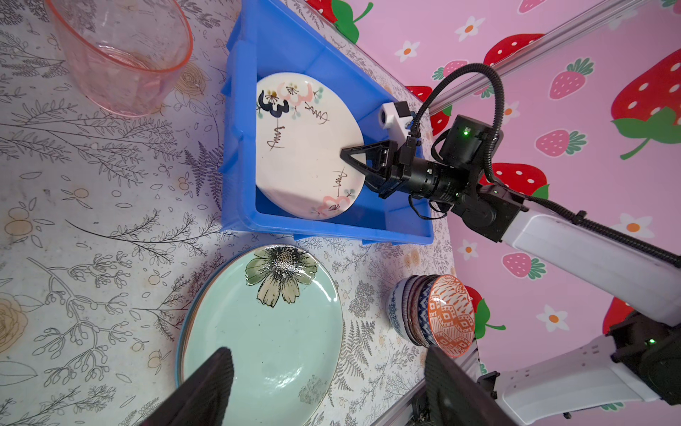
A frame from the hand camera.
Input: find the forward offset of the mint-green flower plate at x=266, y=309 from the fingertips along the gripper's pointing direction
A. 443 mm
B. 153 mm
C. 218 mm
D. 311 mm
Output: B.
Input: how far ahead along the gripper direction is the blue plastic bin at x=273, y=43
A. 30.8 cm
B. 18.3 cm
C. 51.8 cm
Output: A.
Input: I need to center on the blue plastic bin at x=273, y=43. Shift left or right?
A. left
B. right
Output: A.
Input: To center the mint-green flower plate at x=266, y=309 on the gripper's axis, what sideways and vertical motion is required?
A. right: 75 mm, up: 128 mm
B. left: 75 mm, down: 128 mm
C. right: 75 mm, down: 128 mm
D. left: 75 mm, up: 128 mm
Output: B.
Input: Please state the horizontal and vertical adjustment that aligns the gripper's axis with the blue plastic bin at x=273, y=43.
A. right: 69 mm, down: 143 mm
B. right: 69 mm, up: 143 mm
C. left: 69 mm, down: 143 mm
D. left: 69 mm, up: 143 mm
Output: D.
